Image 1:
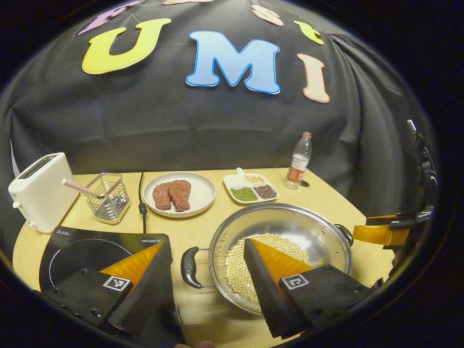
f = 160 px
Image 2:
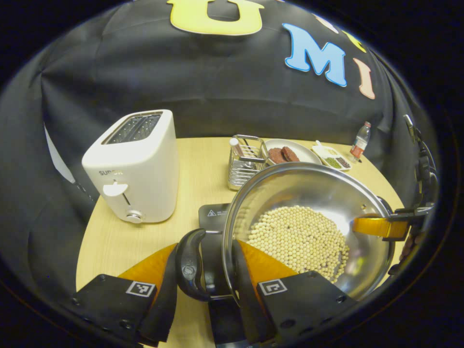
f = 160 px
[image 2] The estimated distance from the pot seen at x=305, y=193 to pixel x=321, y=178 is 4.0 cm.
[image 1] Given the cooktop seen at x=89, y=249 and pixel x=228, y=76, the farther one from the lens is pixel x=228, y=76.
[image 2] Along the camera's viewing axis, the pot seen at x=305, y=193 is 25.1 cm out.
